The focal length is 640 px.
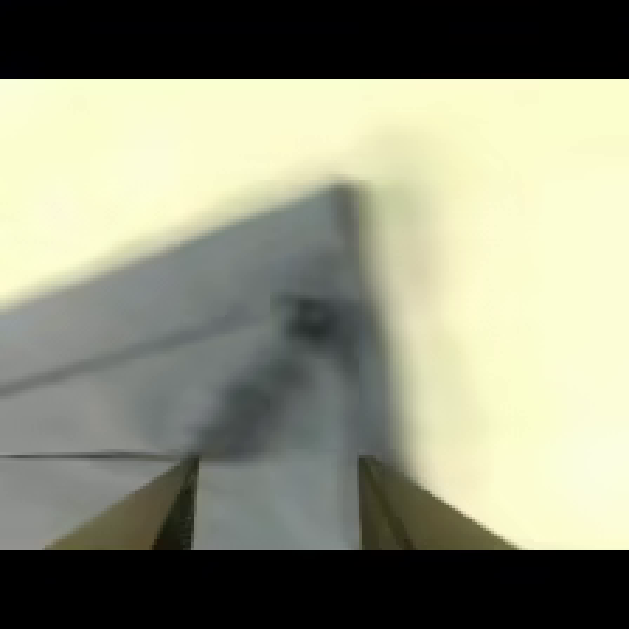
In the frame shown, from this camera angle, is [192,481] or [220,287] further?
[220,287]

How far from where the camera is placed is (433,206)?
0.675ft

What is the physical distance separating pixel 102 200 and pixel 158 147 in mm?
49

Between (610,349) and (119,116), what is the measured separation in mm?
220

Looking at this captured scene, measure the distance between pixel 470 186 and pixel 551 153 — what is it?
0.081 feet

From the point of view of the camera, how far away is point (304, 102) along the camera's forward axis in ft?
0.73

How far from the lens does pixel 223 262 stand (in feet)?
0.87

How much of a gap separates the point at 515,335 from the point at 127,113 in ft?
0.62

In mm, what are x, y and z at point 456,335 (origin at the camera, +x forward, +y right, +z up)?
(214, 61, 5)

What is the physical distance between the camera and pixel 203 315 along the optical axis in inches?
10.80

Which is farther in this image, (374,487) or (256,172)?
(256,172)

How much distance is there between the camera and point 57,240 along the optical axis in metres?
0.34

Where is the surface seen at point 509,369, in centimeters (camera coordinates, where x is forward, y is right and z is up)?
(20.6, 7.6, -0.6)

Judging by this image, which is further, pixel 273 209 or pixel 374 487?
pixel 273 209

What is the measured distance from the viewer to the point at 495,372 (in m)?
0.21

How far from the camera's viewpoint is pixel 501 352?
20.6cm

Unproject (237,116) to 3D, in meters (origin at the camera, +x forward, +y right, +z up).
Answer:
(0.245, -0.014, 0.089)

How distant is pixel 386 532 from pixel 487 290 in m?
0.09

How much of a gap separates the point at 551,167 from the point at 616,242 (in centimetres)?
2.7

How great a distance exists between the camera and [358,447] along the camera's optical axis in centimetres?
25.3

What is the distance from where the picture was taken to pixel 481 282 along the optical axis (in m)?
0.20
